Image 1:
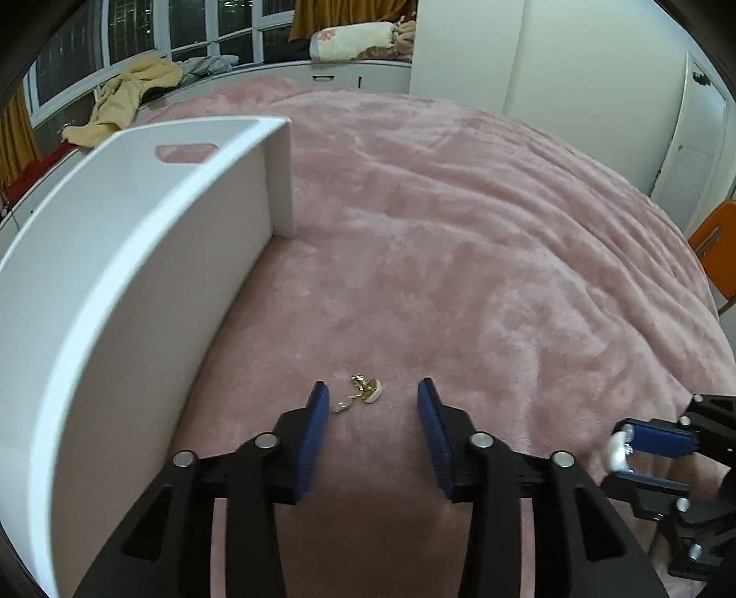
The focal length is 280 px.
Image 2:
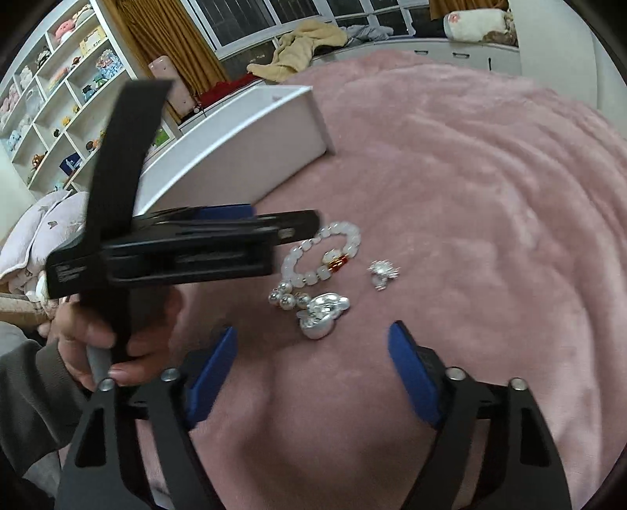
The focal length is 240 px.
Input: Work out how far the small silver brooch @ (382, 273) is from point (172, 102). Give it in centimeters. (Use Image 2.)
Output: around 194.7 centimetres
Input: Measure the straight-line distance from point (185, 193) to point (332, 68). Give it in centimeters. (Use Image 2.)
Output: around 59.1 centimetres
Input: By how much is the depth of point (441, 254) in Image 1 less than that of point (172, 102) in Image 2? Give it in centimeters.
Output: 106.2 centimetres
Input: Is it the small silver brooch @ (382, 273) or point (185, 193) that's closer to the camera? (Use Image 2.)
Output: the small silver brooch @ (382, 273)
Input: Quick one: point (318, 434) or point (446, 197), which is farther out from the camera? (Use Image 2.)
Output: point (446, 197)
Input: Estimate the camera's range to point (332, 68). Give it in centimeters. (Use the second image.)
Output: around 52.4 centimetres
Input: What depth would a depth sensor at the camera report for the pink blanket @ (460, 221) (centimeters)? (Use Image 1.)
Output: around 22.5 centimetres
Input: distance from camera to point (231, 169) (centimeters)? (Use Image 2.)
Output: around 24.2 centimetres
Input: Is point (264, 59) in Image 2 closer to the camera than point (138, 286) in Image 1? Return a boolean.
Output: false
